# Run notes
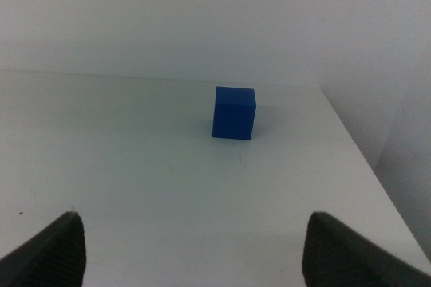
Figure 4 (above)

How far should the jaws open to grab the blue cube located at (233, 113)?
approx. 49 millimeters
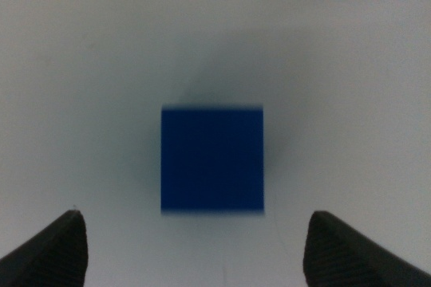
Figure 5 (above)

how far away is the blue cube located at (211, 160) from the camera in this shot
approx. 172 millimeters
